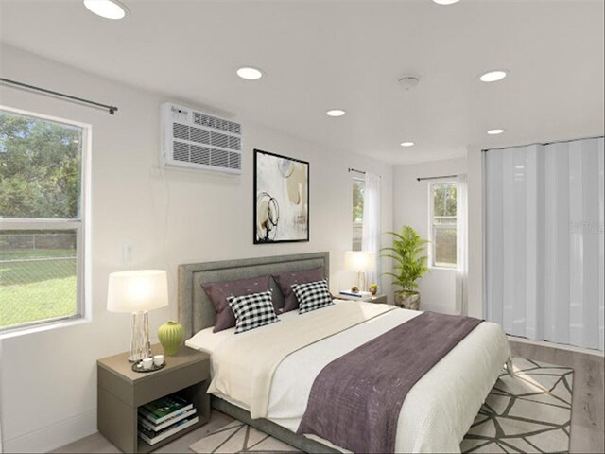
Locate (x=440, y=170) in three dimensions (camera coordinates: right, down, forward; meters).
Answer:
(2.05, -0.83, 5.45)

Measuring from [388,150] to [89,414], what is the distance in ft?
13.5

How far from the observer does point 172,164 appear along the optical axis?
108 inches

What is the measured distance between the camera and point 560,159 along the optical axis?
396cm

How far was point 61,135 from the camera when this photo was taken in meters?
2.36

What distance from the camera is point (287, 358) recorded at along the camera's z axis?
2.24m

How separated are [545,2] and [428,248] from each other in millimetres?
4314

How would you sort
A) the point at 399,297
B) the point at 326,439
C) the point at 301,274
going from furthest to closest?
the point at 399,297, the point at 301,274, the point at 326,439

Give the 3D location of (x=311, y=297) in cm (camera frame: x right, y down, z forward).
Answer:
(8, 67, 347)

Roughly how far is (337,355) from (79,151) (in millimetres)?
2138

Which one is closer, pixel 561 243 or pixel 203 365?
pixel 203 365

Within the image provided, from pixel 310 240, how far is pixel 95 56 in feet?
8.88

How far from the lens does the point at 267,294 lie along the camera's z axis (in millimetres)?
3086

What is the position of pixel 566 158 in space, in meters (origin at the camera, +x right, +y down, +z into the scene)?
(2.82, -0.73, 3.92)

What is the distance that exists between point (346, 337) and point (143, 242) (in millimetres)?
1627

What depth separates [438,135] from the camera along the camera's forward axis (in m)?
3.99

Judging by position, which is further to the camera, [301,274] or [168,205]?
[301,274]

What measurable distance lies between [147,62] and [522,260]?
4198 millimetres

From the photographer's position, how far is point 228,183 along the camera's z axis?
329 cm

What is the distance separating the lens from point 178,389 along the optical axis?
230cm

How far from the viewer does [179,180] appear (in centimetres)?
290

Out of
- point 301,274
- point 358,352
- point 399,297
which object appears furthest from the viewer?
point 399,297

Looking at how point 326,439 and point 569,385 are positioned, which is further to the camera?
point 569,385
